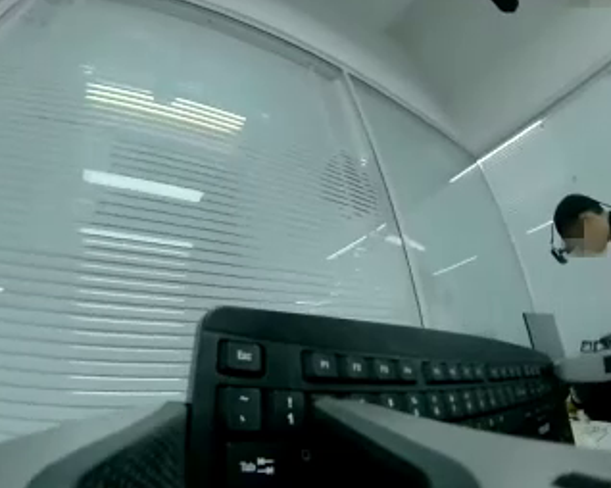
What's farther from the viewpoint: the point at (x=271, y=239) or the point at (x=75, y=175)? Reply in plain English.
Between the point at (x=271, y=239) and the point at (x=75, y=175), the more distant from the lens is the point at (x=271, y=239).
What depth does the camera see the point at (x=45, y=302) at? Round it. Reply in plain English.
Seen from the camera, the point at (x=45, y=302) lies at a depth of 31 centimetres.
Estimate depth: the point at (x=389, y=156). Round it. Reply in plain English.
The depth of the point at (x=389, y=156) is 110 centimetres.
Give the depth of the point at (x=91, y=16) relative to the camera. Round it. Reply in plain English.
Relative to the camera, the point at (x=91, y=16) sits at a depth of 59 centimetres.
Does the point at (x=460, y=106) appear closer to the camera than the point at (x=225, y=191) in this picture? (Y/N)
N
